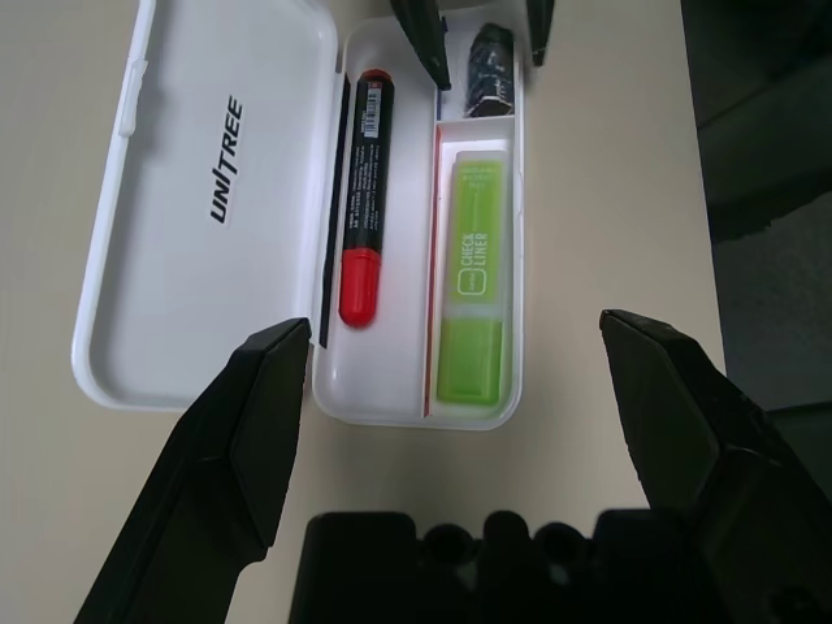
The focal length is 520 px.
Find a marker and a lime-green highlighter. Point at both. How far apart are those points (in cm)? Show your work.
Marker: at (367, 195), depth ≈ 23.3 cm
Lime-green highlighter: at (472, 273), depth ≈ 22.3 cm
Offset in the image plane ≈ 5.9 cm
Depth offset = 23.3 - 22.3 = 1.0 cm
Total distance = √(offset in the image plane² + depth offset²) = √(5.9² + 1.0²) = 6.0 cm
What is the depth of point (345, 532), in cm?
6.5
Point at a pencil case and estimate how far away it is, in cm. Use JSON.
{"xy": [401, 378], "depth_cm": 22.2}
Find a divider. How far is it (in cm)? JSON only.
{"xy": [438, 261], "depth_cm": 23.2}
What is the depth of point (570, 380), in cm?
20.9
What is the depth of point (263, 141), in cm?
22.2
